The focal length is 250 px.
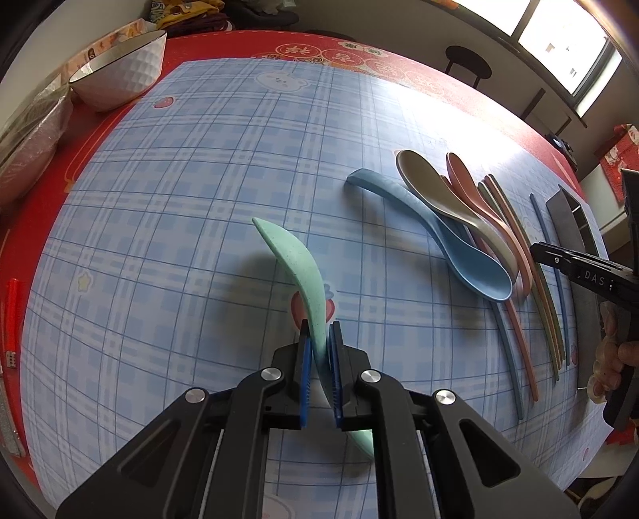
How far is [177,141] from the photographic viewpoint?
0.550 ft

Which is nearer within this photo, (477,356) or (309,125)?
(477,356)

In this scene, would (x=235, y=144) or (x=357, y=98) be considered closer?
(x=235, y=144)

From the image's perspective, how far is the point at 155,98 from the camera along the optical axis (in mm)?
192

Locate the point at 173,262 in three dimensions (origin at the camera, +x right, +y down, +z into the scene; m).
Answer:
(-0.087, -0.002, 0.130)

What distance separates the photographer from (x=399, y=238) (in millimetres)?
161

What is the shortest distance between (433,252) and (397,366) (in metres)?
0.084

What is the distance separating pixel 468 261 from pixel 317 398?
0.135 metres

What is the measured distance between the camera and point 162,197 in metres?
0.145

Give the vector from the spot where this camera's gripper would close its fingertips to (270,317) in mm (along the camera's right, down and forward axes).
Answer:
(-25, -7, -2)

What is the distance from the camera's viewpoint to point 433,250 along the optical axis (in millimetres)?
163

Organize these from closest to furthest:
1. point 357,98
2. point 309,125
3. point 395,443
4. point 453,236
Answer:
point 395,443 < point 453,236 < point 309,125 < point 357,98

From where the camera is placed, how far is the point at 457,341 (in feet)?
0.456

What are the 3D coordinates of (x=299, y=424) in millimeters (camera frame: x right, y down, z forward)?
(-5, 46, 60)

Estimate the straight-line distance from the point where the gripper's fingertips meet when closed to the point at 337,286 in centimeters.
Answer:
2.8

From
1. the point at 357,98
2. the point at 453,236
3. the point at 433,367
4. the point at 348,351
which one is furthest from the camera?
the point at 357,98

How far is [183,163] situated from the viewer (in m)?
0.159

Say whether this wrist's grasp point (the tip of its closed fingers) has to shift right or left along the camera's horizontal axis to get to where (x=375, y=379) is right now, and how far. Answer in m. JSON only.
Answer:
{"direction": "right", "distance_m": 0.018}

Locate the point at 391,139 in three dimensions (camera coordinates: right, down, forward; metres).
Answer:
(0.070, -0.120, 0.205)

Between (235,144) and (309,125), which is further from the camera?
(309,125)

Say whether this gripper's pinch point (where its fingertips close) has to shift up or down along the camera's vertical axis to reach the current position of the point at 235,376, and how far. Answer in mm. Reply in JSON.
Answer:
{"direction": "down", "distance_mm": 23}

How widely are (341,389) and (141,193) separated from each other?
0.599 ft

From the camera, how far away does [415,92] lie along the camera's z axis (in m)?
0.272

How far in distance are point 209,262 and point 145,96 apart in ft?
0.871

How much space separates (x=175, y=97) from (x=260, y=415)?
306mm

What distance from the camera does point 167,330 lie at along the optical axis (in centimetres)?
11.5

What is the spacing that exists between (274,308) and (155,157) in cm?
16.2
